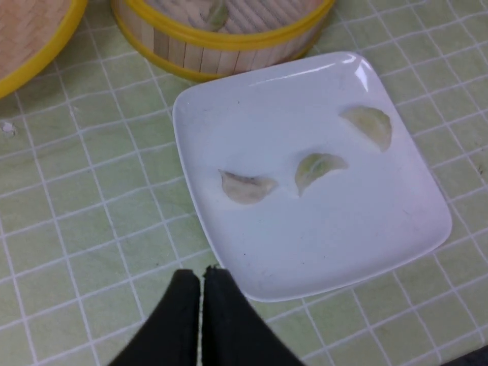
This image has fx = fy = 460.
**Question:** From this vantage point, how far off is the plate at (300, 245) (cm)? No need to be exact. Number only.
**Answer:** 43

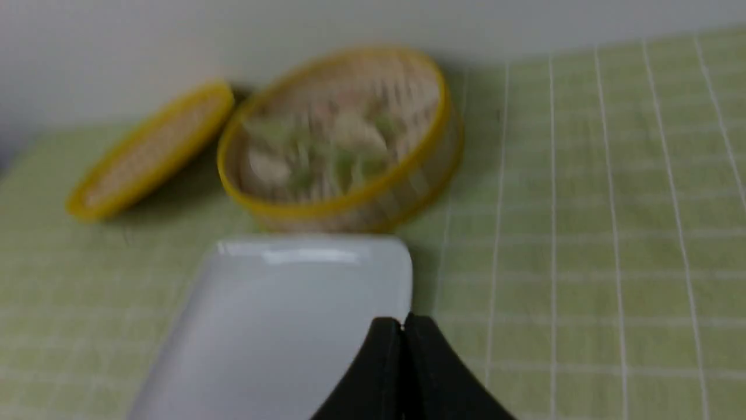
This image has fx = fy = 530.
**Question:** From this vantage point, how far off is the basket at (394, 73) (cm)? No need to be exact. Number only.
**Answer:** 62

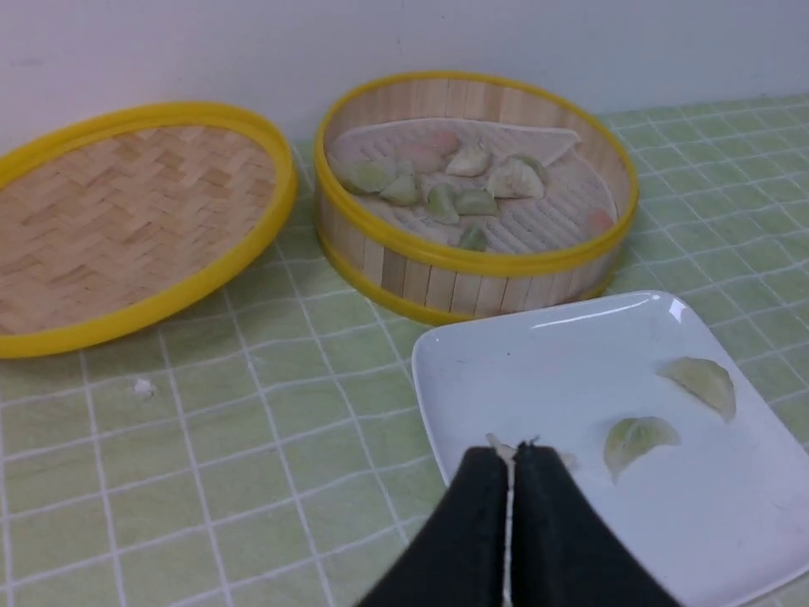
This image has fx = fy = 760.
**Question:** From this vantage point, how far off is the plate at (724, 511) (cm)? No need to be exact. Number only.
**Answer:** 47

